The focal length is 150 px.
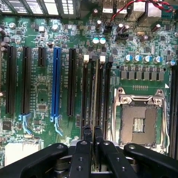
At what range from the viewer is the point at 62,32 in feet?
0.648

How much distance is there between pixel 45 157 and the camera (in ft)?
0.284

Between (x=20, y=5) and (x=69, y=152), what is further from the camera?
(x=20, y=5)

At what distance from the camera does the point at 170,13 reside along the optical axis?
20.6cm

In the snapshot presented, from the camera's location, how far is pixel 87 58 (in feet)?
0.594

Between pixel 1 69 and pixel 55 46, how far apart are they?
0.079 metres

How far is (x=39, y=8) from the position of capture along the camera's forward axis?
174mm

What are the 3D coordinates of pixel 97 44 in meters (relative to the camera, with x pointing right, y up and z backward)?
(0.012, 0.060, -0.198)

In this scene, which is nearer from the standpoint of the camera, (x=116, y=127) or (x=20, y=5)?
(x=20, y=5)

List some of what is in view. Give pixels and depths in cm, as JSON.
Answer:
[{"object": "ram", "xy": [94, 96], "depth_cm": 19.2}, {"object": "empty processor socket", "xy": [139, 118], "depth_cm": 20.5}]

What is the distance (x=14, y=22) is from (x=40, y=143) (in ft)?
0.555

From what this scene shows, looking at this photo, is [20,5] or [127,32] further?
[127,32]

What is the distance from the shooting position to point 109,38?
0.665 feet

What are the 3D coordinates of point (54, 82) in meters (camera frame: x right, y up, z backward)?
(-0.045, 0.008, -0.189)

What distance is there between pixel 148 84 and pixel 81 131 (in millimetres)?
113

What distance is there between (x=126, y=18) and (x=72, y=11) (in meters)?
0.075

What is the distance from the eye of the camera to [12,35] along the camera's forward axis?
0.629 feet

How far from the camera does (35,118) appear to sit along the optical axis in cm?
19.6
